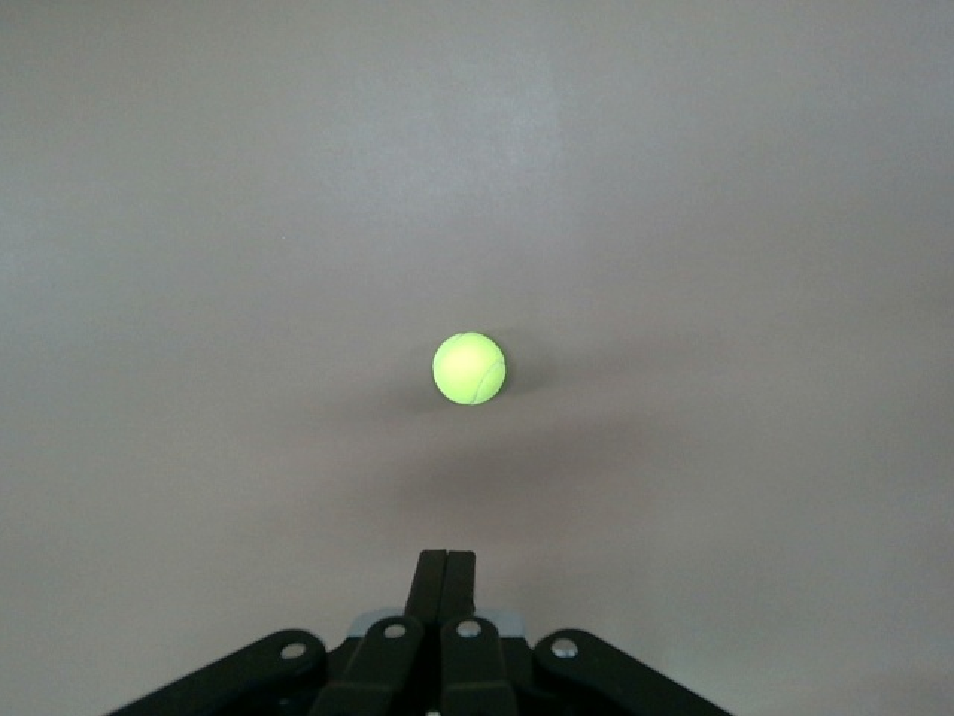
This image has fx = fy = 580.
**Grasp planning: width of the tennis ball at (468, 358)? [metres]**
0.064

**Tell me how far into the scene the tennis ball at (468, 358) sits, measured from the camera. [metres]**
0.509

